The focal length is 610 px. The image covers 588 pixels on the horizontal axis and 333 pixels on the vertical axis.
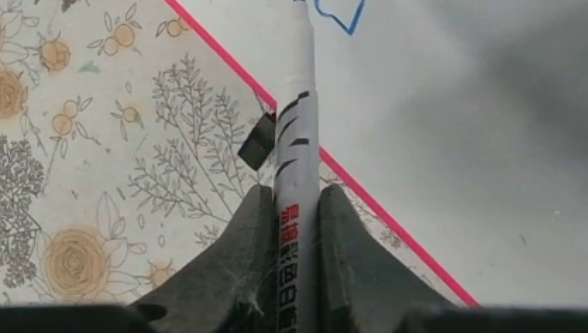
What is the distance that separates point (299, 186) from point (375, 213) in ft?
0.545

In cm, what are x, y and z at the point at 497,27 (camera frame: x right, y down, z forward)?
(5.7, -3.9, 16.9)

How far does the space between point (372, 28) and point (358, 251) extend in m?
0.122

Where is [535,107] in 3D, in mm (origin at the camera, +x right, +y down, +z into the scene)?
(71, -17, 177)

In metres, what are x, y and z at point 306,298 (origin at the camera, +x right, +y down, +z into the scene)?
(0.002, 0.023, 0.111)

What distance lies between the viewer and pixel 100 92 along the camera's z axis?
0.332 metres

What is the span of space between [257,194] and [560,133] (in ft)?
0.318

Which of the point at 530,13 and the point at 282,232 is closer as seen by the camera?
the point at 282,232

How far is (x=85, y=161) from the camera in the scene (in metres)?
0.336

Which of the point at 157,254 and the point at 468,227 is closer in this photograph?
the point at 468,227

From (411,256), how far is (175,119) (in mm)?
139

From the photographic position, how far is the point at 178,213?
0.323m

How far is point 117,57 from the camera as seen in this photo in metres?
0.329

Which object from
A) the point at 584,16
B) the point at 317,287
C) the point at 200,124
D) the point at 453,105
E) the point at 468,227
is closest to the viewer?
the point at 317,287

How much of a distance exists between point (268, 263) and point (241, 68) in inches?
7.32

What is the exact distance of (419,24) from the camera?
189 millimetres

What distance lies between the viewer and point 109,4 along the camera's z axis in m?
0.329

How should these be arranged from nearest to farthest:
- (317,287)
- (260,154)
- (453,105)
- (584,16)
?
(317,287) < (584,16) < (453,105) < (260,154)

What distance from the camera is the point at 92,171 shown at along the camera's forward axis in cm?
33.5

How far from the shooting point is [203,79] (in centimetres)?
31.7

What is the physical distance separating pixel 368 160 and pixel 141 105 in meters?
0.137

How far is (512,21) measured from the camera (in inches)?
6.45

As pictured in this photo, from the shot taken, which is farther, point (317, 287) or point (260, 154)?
point (260, 154)
